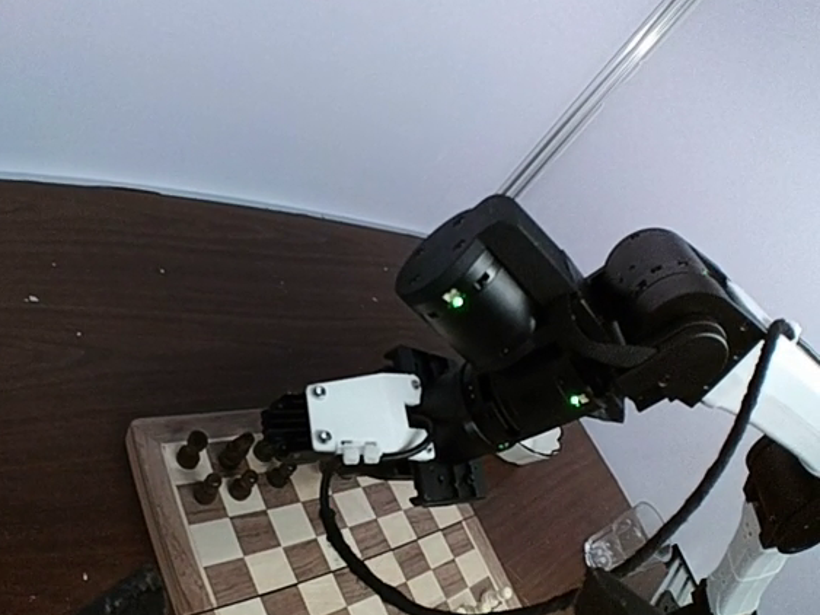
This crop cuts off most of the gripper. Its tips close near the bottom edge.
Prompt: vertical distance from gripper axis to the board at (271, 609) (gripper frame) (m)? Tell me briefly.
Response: 0.190 metres down relative to the gripper axis.

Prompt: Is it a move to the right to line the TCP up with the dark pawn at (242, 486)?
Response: no

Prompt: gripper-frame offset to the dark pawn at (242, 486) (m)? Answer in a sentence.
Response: It's 0.090 metres left, 0.135 metres down and 0.193 metres forward.

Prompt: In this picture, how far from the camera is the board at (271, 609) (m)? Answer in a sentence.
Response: The depth is 0.289 metres.

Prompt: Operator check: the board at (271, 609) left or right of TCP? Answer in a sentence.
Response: I'd say left.

